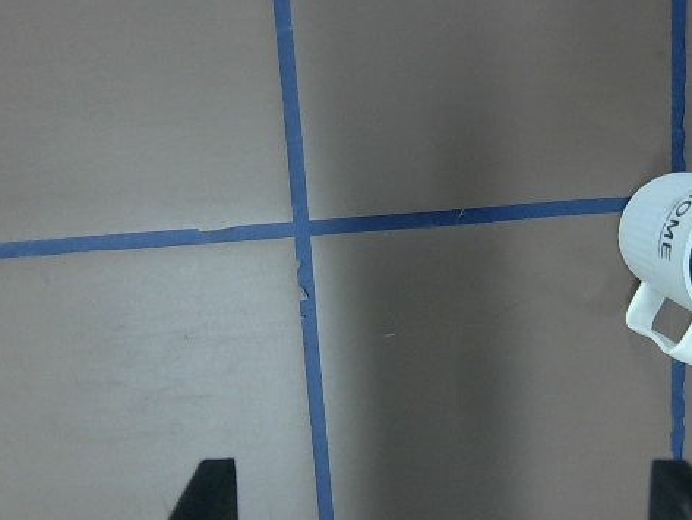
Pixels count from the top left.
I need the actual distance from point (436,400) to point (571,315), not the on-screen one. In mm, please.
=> 104
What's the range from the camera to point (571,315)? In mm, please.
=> 433
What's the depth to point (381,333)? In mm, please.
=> 437
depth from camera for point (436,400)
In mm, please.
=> 445
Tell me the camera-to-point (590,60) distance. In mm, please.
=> 400
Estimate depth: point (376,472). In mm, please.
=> 456
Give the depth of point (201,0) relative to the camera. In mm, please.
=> 398
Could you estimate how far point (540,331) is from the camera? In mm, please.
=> 435
